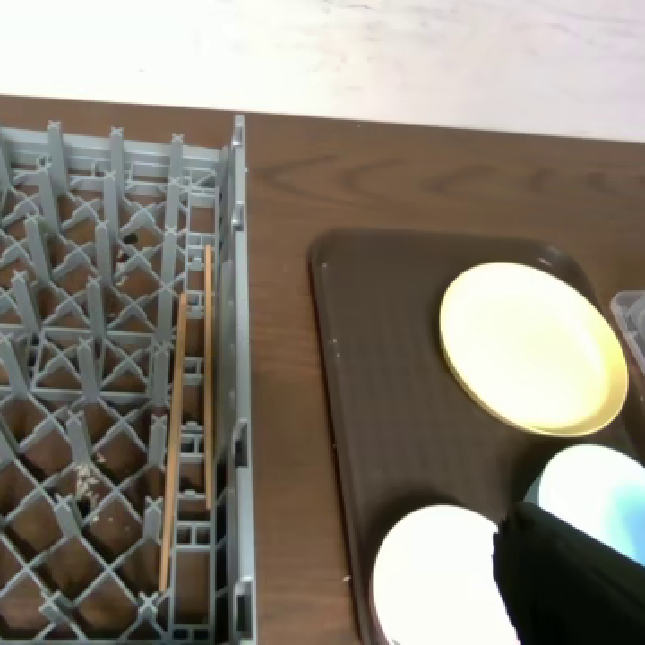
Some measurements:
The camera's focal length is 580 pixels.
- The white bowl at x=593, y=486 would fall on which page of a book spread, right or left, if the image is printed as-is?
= right
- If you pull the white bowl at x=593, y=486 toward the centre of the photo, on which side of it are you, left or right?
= left
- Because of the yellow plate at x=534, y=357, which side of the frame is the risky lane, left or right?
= right
